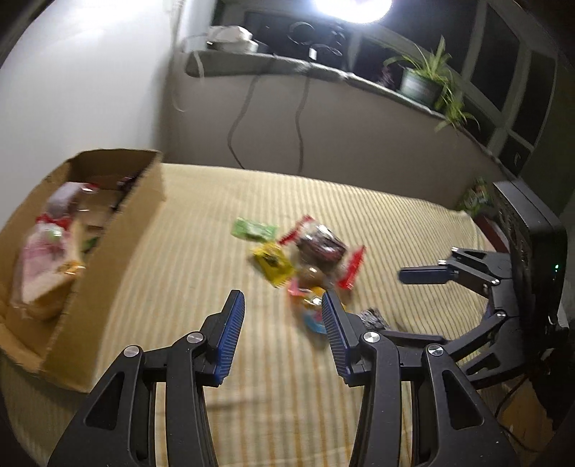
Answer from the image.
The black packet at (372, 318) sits 7 inches from the camera.
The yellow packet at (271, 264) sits 8 inches from the camera.
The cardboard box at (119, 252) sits 6 inches from the camera.
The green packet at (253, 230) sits 9 inches from the camera.
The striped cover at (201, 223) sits 9 inches from the camera.
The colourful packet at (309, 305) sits 7 inches from the camera.
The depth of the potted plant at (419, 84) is 19 inches.
